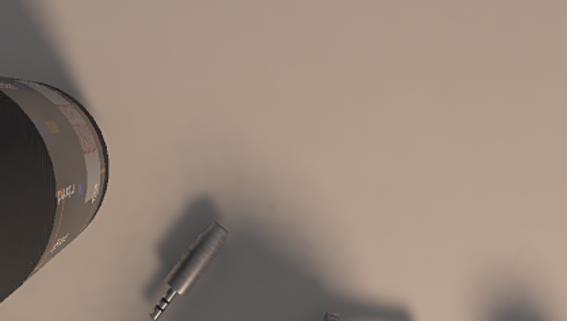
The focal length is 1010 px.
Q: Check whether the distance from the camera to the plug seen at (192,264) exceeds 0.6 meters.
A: no
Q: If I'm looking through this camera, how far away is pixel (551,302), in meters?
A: 0.387 meters
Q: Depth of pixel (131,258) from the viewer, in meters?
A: 0.377 meters
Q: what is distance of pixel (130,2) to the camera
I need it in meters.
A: 0.372 meters
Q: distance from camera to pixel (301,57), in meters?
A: 0.377 meters
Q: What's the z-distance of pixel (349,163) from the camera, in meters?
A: 0.380 meters
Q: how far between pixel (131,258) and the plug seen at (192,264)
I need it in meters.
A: 0.025 meters
